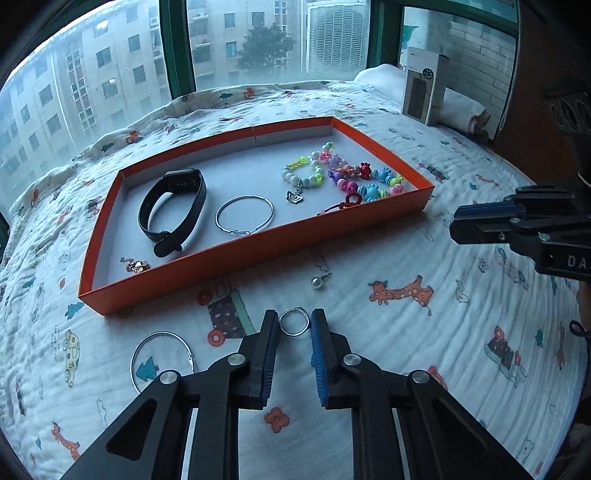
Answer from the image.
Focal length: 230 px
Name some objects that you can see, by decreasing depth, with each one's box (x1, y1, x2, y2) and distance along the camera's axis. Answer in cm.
rolled white blanket: [355, 64, 490, 134]; 34.1 cm
colorful beaded bracelet: [281, 154, 324, 188]; 20.9 cm
black fitness band: [138, 168, 206, 258]; 19.8 cm
colorful beaded bracelet: [328, 168, 403, 202]; 19.0 cm
pearl stud earring: [311, 272, 331, 289]; 14.3 cm

